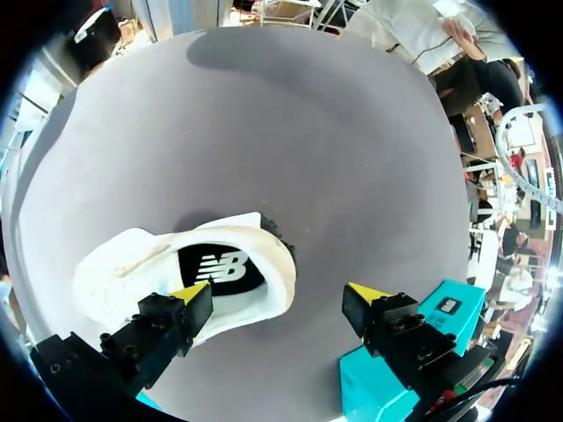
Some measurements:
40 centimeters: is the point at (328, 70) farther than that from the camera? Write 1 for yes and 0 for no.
0
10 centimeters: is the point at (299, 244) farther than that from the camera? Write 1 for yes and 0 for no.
1
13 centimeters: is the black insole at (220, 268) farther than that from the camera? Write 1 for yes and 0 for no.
1
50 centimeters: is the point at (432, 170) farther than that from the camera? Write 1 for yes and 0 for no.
0
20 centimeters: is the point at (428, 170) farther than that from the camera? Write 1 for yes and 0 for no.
1
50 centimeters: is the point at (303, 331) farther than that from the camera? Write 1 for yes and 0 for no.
0
